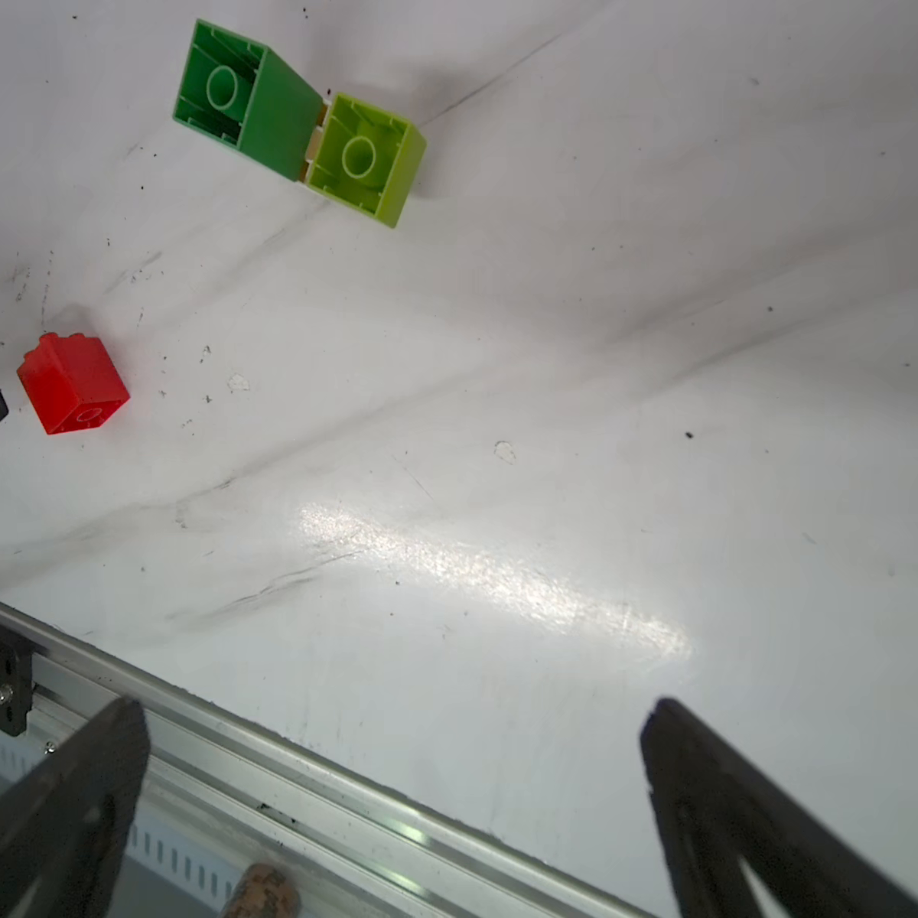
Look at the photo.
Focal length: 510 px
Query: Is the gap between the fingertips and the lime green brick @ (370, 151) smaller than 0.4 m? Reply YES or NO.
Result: YES.
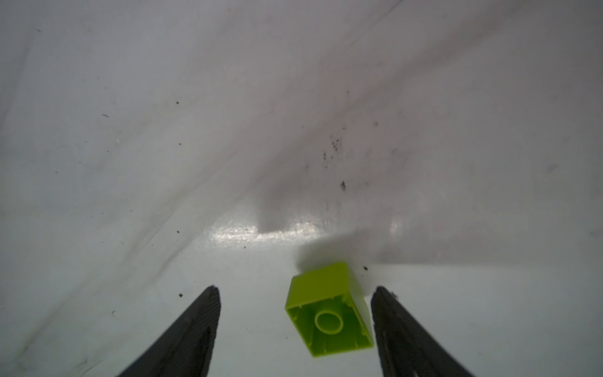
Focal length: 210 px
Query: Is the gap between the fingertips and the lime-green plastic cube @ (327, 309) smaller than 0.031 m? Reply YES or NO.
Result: YES.
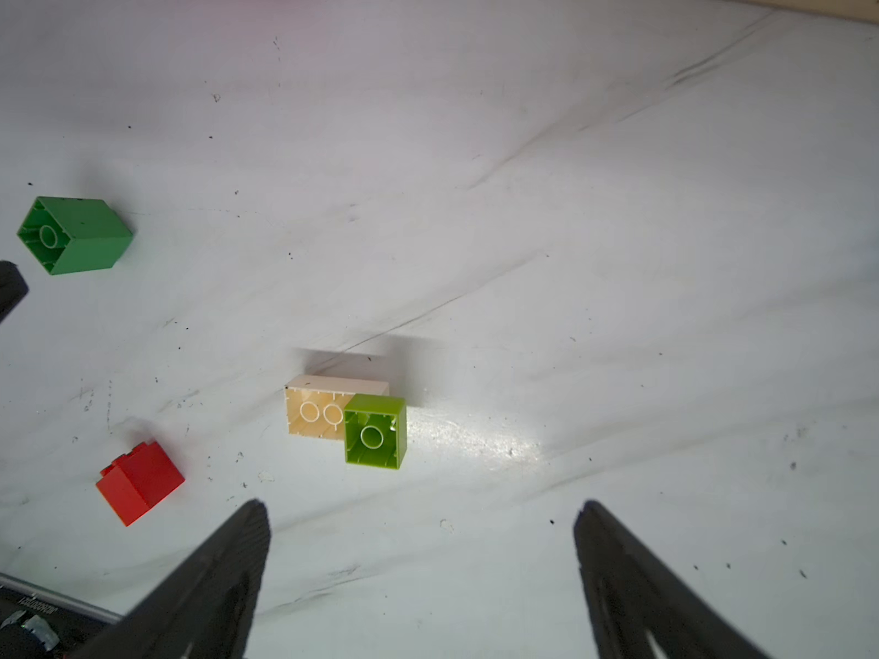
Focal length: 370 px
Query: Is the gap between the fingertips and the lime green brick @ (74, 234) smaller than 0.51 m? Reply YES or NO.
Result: YES.
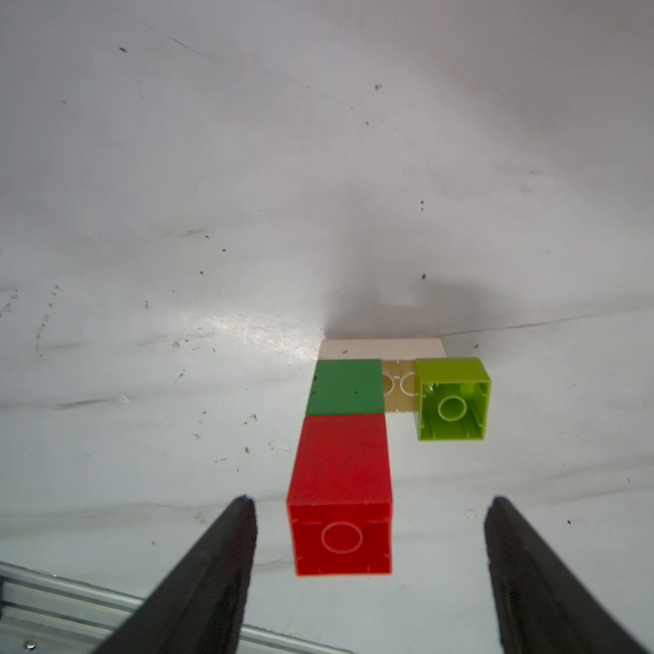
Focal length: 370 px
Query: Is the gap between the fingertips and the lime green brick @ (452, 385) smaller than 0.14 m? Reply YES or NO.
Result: YES.
